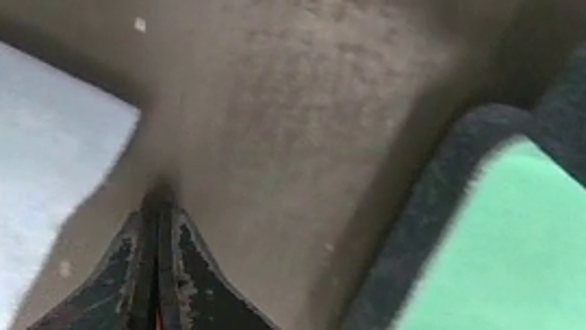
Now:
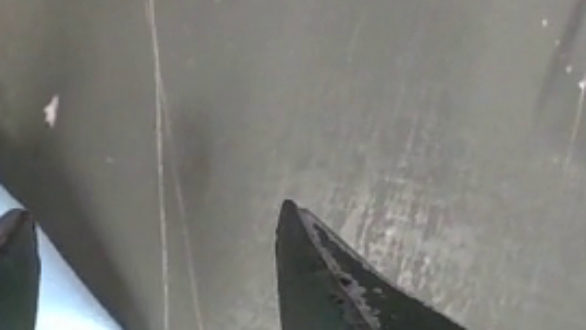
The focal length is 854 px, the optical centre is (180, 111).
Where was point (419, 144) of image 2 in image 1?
out of view
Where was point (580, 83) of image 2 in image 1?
out of view
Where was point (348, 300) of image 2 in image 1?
on the gripper
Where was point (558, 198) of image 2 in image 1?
out of view
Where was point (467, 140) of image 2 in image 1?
out of view
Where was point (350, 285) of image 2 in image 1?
on the gripper
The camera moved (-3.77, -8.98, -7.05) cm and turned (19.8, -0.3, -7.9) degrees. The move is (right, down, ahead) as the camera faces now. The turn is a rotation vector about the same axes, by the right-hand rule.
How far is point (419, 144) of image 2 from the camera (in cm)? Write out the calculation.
Match in image 1: out of view, so can't triangulate
Depth ≈ 19.7 cm
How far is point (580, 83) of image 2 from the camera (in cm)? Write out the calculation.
Match in image 1: out of view, so can't triangulate
Depth ≈ 19.7 cm
